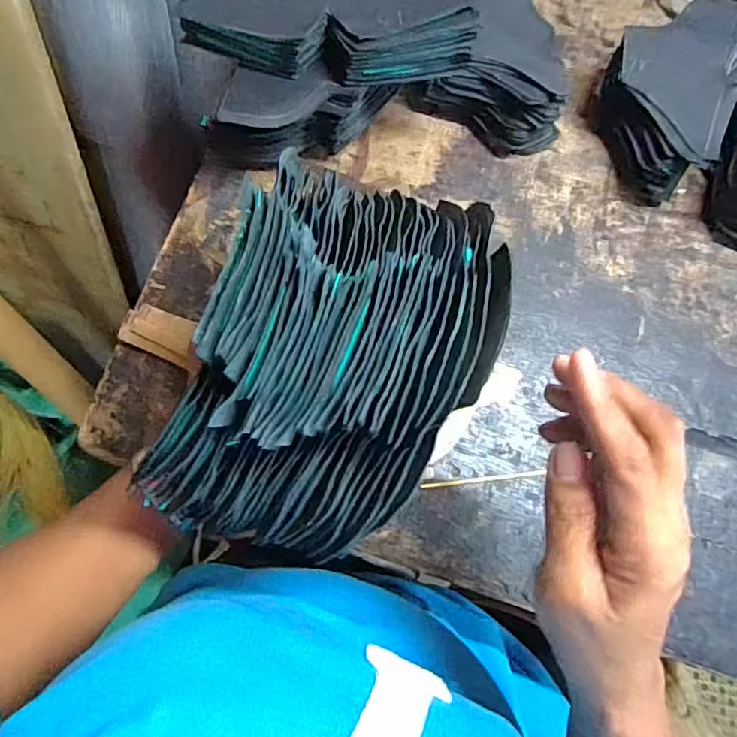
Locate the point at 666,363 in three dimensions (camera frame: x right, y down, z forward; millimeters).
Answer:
(219, -4, 430)

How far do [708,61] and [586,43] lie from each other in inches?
4.34

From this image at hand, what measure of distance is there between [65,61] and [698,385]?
1.876 ft

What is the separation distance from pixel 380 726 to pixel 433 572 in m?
0.150

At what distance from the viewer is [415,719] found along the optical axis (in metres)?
0.242

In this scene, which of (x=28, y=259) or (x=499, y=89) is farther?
(x=28, y=259)

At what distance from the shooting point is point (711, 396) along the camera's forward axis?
1.389 feet

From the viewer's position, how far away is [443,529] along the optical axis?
382 millimetres

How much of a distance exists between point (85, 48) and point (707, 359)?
551 mm

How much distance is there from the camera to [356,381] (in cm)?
24.9

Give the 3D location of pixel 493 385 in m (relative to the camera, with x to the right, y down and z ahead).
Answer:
(0.090, 0.012, 0.414)

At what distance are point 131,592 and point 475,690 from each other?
8.70 inches

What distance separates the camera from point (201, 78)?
0.535 metres

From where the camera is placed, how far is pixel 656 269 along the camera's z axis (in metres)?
0.449

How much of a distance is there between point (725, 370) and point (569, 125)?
234 millimetres

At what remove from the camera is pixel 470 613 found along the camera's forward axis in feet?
1.546

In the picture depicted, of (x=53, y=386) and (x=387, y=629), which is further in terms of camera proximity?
(x=53, y=386)

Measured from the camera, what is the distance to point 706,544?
0.397m

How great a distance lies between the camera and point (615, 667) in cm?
24.1

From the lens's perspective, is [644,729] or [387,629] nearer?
[644,729]

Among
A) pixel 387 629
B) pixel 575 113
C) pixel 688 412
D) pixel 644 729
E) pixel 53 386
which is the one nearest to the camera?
pixel 644 729

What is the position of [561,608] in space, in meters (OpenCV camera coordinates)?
(0.077, 0.097, 0.233)

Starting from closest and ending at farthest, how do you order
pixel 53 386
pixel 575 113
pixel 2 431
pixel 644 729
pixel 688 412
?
pixel 644 729 → pixel 688 412 → pixel 575 113 → pixel 53 386 → pixel 2 431
